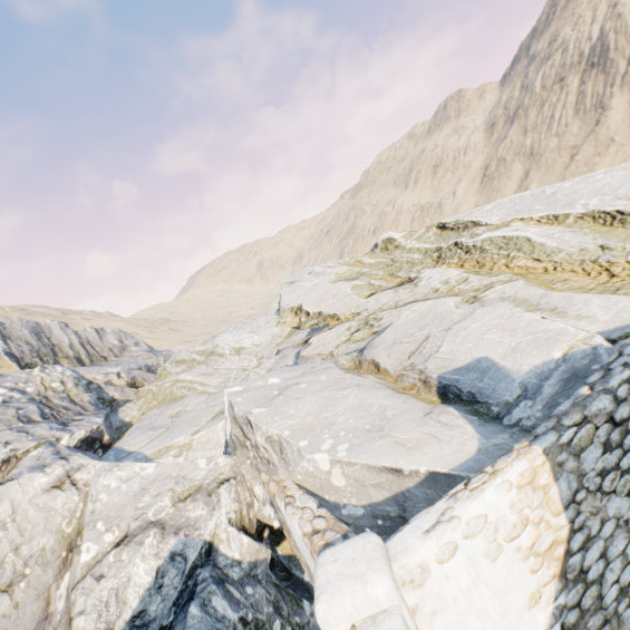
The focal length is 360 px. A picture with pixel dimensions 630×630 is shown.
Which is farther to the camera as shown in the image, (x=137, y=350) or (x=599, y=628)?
(x=137, y=350)

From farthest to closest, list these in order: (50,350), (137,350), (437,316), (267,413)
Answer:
(137,350), (50,350), (437,316), (267,413)

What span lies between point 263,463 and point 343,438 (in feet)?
5.63

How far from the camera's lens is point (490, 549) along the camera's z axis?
11.9 feet

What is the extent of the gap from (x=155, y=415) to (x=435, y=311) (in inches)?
440

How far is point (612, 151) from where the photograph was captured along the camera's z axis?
34390 millimetres

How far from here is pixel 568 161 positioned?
39.5 metres

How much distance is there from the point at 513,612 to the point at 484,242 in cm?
1019

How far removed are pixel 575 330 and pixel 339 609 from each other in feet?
17.5

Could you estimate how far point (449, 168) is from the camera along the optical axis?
70.3m

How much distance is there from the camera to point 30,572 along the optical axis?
20.9ft

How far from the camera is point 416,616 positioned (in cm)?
327

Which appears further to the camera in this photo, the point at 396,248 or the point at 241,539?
the point at 396,248

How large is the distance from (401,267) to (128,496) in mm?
11149

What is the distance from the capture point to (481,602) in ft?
11.6

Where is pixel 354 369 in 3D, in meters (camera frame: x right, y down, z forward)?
(0.94, 1.29, 8.45)

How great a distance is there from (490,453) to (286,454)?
10.3 ft

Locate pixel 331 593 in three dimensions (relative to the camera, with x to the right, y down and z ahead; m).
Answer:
(0.15, 2.38, 3.09)

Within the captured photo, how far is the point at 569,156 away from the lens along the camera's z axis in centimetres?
3982

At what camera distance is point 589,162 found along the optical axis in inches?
1421

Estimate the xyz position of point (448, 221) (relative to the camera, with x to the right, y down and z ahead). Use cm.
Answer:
(520, -363, 1357)

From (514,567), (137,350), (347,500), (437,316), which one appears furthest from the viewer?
(137,350)

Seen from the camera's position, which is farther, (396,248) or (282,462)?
(396,248)
